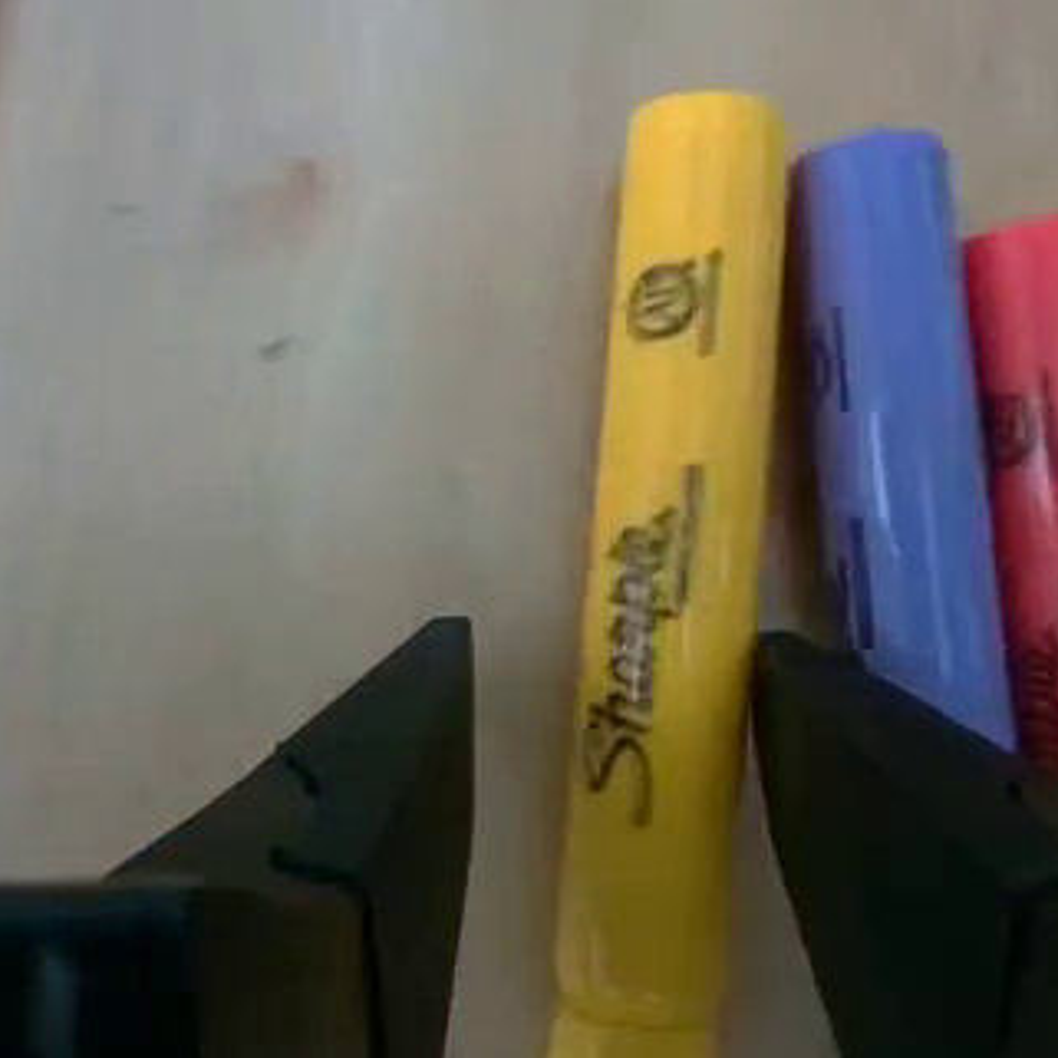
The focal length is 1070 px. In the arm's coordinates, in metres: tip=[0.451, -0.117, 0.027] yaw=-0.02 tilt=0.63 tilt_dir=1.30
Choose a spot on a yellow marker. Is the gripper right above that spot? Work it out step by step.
Yellow marker: pixel (700, 235)
Spot straight below the gripper: (628, 674)
Gap right in the picture ≈ 0.007 m
Gap up in the picture ≈ 0.045 m
Picture right, in the arm's axes = (cos(yaw), sin(yaw)) = (cos(-0.02), sin(-0.02)) = (1.000, -0.020)
Picture up, in the arm's axes = (-sin(yaw), cos(yaw)) = (0.020, 1.000)
Move = gap right × picture right + gap up × picture up = 0.007 × (1.000, -0.020) + 0.045 × (0.020, 1.000) = (0.008, 0.045) m
New position = tip + move = (0.451, -0.117) + (0.008, 0.045) = (0.459, -0.072) m
Distance to move = √(0.008² + 0.045²) = 0.046 m
Lined up (within 0.02 m)? 0.046 ≥ 0.02, so no
